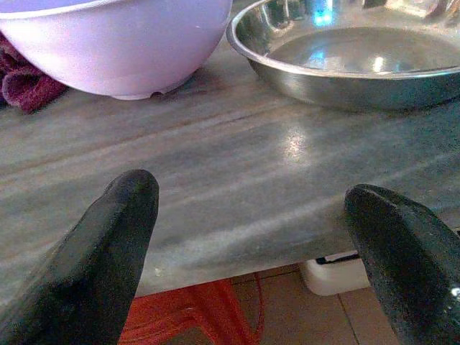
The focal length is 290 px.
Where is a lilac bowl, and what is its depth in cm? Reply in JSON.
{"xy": [122, 49], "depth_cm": 13.7}
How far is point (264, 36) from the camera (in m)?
0.20
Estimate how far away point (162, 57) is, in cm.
14.7
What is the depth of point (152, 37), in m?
0.14
